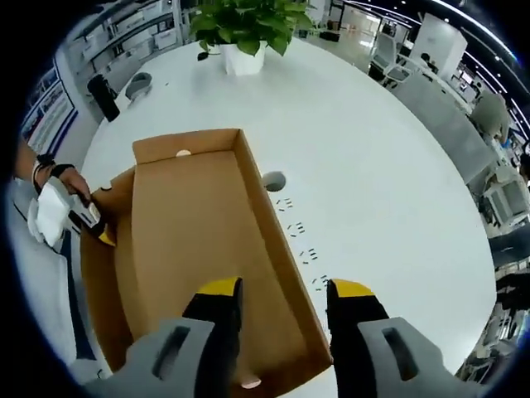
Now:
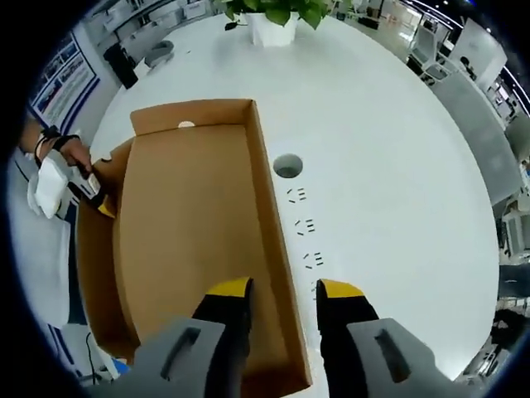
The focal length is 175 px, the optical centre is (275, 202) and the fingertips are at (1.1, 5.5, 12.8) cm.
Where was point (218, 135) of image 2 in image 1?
[212, 161]
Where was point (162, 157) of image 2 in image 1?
[166, 182]
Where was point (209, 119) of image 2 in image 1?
[203, 148]
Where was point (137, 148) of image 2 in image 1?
[140, 175]
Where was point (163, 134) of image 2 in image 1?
[162, 163]
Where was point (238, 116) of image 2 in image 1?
[228, 143]
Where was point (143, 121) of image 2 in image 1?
[144, 151]
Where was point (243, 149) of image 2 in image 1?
[236, 172]
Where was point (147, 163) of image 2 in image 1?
[153, 188]
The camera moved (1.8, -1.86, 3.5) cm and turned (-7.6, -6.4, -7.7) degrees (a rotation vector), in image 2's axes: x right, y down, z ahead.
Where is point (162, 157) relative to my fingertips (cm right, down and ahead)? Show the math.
Match in image 1: (166, 182)
Lens distortion: too large to triangulate
Estimated depth: about 16.2 cm
Right of the camera: about -12.7 cm
Down from the camera: about -5.2 cm
From the fingertips = (right, down, depth) - fingertips = (-12.7, -5.2, 16.2) - (1.1, 5.5, 12.8) = (-13.8, -10.7, 3.4) cm
Between the fingers? no
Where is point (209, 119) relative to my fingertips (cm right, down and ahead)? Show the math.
Match in image 1: (203, 148)
Lens distortion: too large to triangulate
Estimated depth: about 18.6 cm
Right of the camera: about -8.1 cm
Down from the camera: about -10.2 cm
From the fingertips = (right, down, depth) - fingertips = (-8.1, -10.2, 18.6) - (1.1, 5.5, 12.8) = (-9.2, -15.7, 5.8) cm
Between the fingers? no
